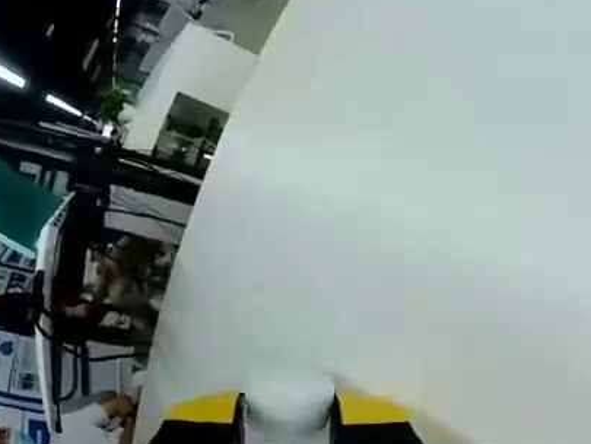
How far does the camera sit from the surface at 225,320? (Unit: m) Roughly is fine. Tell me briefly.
Somewhere near 0.21 m.
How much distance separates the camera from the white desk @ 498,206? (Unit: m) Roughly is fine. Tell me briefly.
Depth: 0.09 m.
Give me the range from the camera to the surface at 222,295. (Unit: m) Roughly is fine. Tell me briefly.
The surface at 222,295 sits about 0.22 m away.
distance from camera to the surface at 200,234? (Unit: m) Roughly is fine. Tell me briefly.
The depth is 0.29 m.
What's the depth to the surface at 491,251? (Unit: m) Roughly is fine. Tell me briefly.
I'd say 0.09 m.
